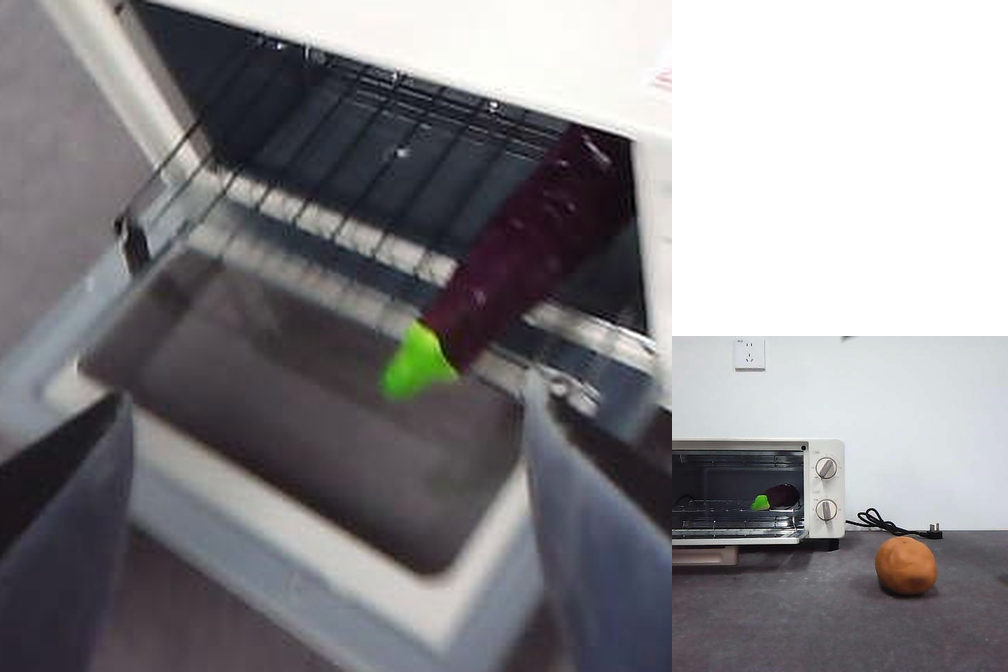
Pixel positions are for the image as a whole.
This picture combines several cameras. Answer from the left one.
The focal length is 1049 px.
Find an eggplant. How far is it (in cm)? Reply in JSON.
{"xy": [528, 248], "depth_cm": 40.8}
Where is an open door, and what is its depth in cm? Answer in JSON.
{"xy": [276, 462], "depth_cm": 50.4}
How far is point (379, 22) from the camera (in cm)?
36.3
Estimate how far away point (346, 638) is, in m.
0.400
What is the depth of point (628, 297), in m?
0.443
